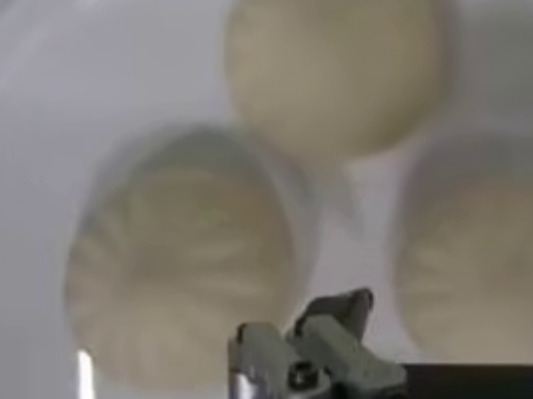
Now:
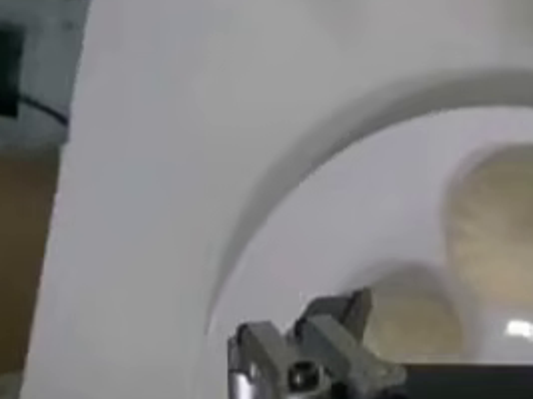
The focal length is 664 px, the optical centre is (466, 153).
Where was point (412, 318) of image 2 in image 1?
[195, 197]
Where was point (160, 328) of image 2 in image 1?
out of view
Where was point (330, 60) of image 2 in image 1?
out of view
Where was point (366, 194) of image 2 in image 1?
[107, 30]
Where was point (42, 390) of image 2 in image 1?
out of view
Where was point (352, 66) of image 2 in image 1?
out of view
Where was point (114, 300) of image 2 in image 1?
out of view
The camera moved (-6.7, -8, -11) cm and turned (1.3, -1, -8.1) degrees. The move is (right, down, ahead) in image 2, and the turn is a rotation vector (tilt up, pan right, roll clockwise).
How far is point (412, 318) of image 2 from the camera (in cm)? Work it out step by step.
Match in image 1: (195, 197)
Lens distortion: small
With the camera's turn undone = (195, 197) rotated by (-1.3, 1, 8.1) degrees = (204, 174)
Disparity in x = 204 - 412 = -208 px
Pixels from centre = 204 - 466 = -262 px
Depth = (focal length * move right - pixels from centre * move ahead) / disparity = (664 * (-6.7) - (-262) * (-11)) / (-208) = (-4448.8 - 2882) / (-208) = -7330.8 / (-208) = 35.2 cm
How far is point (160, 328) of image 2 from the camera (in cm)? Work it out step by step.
Match in image 1: out of view, so can't triangulate
Estimated depth: about 36.0 cm
